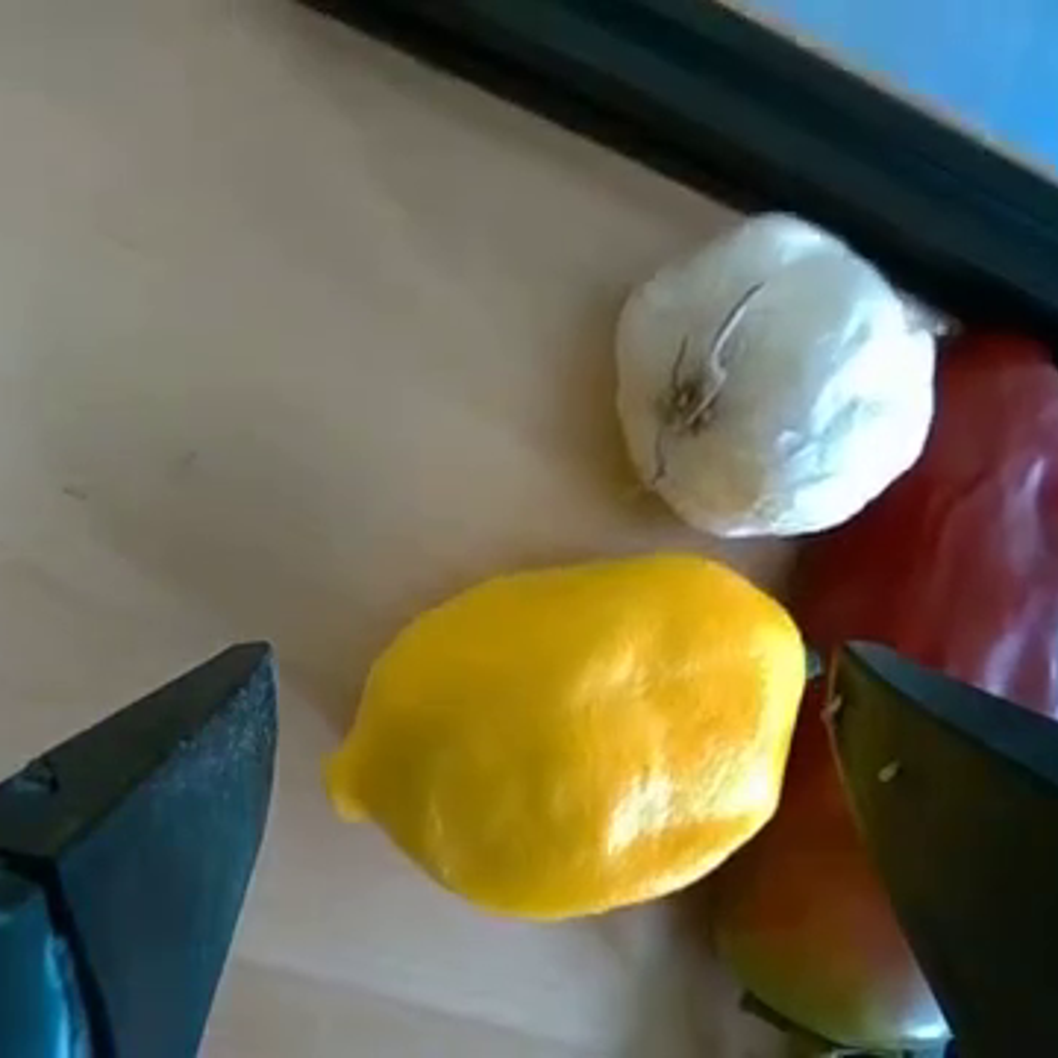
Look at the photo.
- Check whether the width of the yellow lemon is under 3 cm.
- no
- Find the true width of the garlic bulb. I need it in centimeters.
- 4 cm
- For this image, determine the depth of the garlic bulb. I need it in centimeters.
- 13 cm
